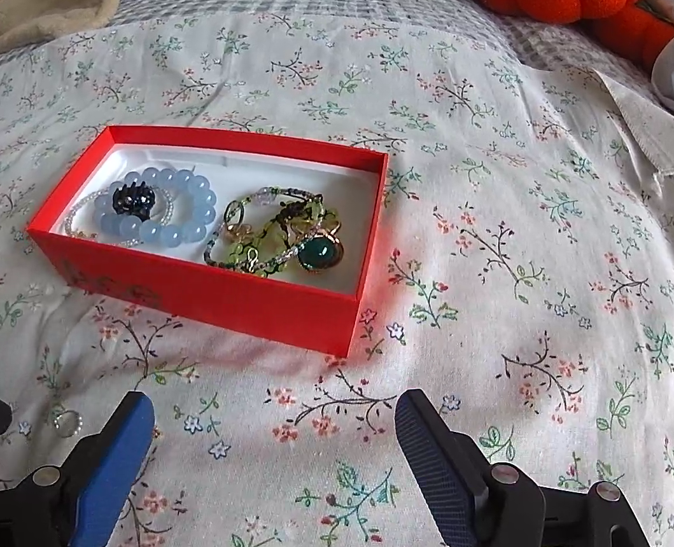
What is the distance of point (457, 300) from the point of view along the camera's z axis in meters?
0.21

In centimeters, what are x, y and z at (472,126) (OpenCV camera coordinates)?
(13.1, -13.7, 33.7)

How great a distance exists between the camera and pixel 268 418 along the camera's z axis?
0.561 ft

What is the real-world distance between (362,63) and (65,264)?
0.33m

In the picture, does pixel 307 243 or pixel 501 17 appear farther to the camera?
pixel 501 17

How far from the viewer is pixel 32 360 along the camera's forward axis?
0.583 ft

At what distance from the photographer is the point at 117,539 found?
4.97 inches

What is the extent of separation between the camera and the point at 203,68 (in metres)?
0.37

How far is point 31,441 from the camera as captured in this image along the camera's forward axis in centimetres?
15.1

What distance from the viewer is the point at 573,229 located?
0.25 meters

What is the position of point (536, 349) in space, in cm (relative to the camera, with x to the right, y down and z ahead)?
(11.2, 4.0, 19.5)

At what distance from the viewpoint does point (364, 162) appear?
203 mm

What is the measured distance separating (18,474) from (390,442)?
0.20 metres

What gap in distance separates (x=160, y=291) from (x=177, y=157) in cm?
8.7

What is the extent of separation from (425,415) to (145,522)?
0.436ft

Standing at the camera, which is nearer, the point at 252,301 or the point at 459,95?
the point at 252,301

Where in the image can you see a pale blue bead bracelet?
(172, 219)

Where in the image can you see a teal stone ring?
(320, 252)
